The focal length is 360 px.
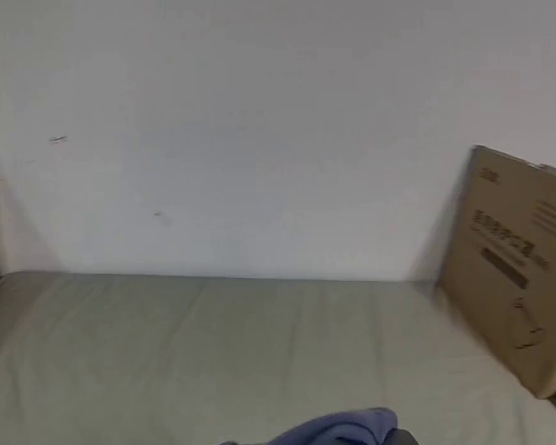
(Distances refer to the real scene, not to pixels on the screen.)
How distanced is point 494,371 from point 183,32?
1.176 metres

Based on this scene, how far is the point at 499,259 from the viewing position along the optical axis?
839 mm

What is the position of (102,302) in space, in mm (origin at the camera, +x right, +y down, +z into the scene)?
(-481, 194, 901)

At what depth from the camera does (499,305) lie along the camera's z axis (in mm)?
811

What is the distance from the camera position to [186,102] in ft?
3.078

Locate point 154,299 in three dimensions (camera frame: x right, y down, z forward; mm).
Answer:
(-341, 194, 937)

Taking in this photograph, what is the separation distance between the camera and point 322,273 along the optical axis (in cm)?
113.6

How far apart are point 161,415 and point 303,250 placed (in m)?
0.657

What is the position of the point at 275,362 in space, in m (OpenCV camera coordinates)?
(-0.014, 0.294, 0.734)

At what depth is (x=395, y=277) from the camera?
1.159 meters

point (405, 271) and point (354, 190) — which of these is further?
point (405, 271)

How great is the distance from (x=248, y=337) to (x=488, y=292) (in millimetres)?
665

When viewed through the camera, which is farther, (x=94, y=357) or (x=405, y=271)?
(x=405, y=271)

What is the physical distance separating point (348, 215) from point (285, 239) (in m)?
0.203

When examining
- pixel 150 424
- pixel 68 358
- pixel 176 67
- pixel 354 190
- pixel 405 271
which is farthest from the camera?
pixel 405 271

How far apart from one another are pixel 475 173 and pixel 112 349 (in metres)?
1.106

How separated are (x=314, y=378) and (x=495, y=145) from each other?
918mm

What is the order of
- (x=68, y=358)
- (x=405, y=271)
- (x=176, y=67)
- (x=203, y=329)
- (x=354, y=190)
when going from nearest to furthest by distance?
(x=68, y=358) → (x=203, y=329) → (x=176, y=67) → (x=354, y=190) → (x=405, y=271)

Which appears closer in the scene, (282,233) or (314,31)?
(314,31)

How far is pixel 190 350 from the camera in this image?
0.750 m

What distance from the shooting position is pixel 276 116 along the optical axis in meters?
0.965

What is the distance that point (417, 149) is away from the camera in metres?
1.011

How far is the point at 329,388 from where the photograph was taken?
663mm
